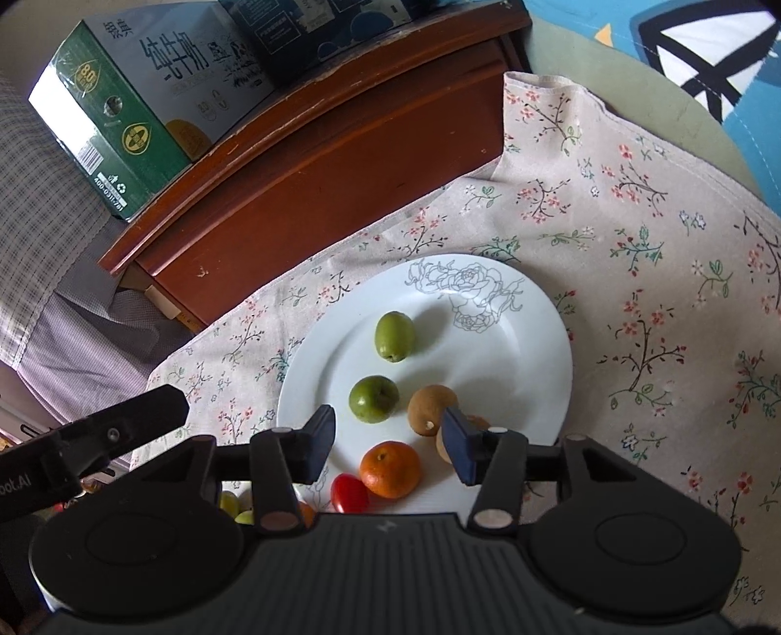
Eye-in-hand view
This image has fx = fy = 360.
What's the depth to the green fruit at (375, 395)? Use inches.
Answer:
8.4 in, roughly.
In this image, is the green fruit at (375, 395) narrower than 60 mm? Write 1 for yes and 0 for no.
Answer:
1
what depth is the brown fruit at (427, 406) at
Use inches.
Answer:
Roughly 7.6 in from the viewpoint.
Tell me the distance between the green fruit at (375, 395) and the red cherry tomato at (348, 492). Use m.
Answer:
The distance is about 0.060 m.
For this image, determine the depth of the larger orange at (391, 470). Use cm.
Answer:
Close to 17.7 cm.
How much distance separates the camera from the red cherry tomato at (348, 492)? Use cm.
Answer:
18.1 cm.
